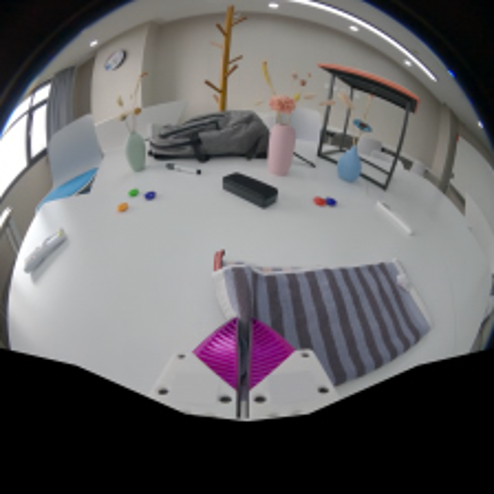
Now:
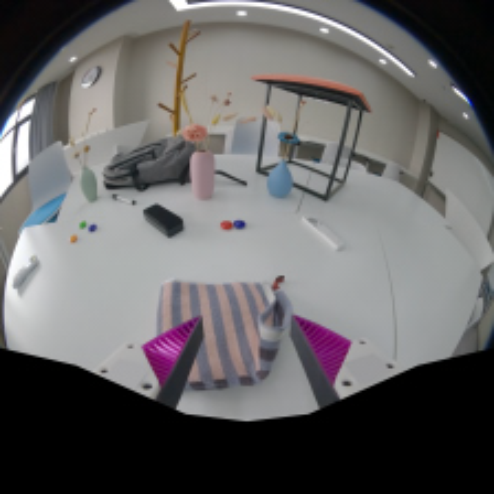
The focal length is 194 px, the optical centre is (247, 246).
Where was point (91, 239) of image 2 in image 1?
[148, 207]
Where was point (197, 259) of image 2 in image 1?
[303, 232]
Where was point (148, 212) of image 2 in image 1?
[231, 180]
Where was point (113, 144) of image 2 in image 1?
[148, 122]
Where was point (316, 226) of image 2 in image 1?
[390, 211]
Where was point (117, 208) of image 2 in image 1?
[177, 177]
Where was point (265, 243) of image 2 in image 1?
[358, 222]
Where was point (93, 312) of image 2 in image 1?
[177, 297]
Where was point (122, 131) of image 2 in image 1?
[158, 109]
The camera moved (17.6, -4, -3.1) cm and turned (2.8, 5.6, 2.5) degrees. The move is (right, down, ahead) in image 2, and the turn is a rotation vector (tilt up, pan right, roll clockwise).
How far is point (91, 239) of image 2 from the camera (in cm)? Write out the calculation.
In image 1: (148, 207)
Lens distortion: too large to triangulate
Estimated depth ≈ 40.5 cm
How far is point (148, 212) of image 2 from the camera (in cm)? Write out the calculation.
In image 1: (231, 180)
Lens distortion: too large to triangulate
Estimated depth ≈ 46.0 cm
